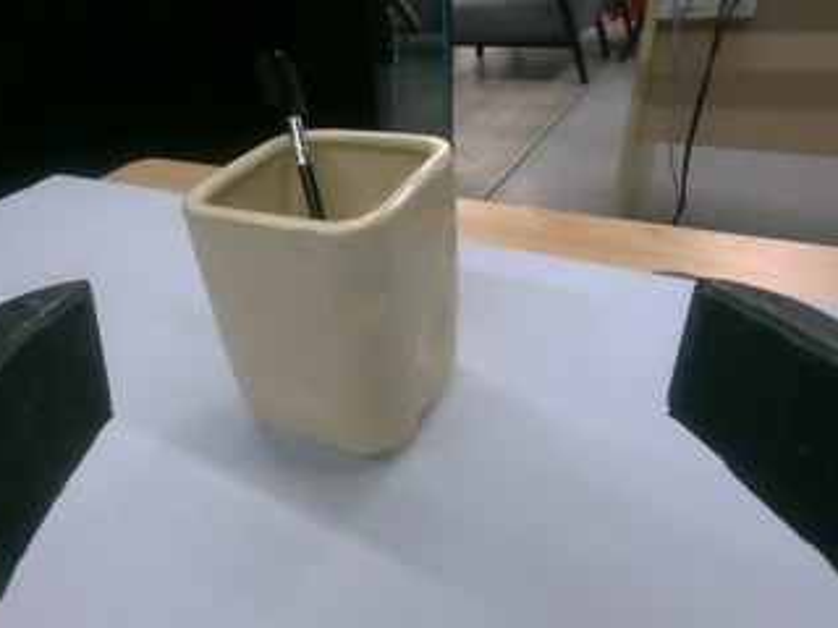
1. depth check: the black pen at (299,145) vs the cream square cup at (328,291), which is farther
the black pen
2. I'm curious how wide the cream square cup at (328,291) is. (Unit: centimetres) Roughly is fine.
10 centimetres
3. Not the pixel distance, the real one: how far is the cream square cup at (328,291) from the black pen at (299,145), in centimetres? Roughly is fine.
9 centimetres
